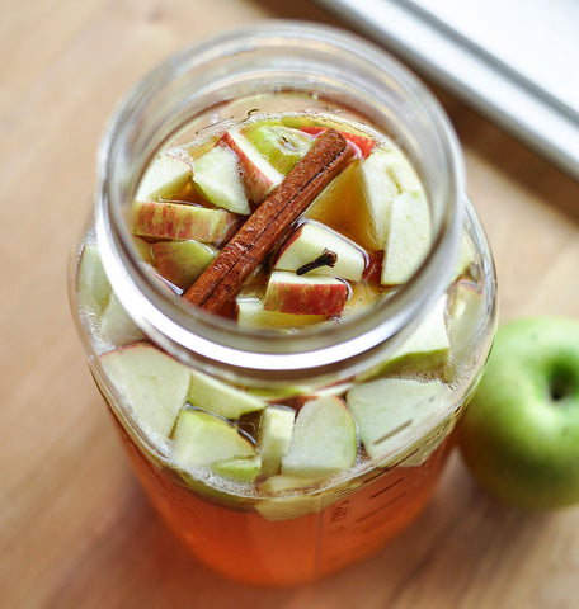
- Quick one: depth of the cinnamon stick? Use a full sentence.
- The cinnamon stick sits 384 millimeters from the camera.
- Quick one: depth of the diced apple chunk at 180,221? Use a full sentence.
- The diced apple chunk at 180,221 sits 382 millimeters from the camera.
- Quick one: depth of the surface at 310,490? Use a full sentence.
- The surface at 310,490 sits 376 millimeters from the camera.
- Quick one: depth of the surface at 13,381? Use a full sentence.
- The surface at 13,381 sits 492 millimeters from the camera.
- Quick one: depth of the surface at 267,154? Use a full sentence.
- The surface at 267,154 sits 399 millimeters from the camera.
- Quick one: depth of the surface at 121,477? Use a full sentence.
- The surface at 121,477 sits 486 millimeters from the camera.
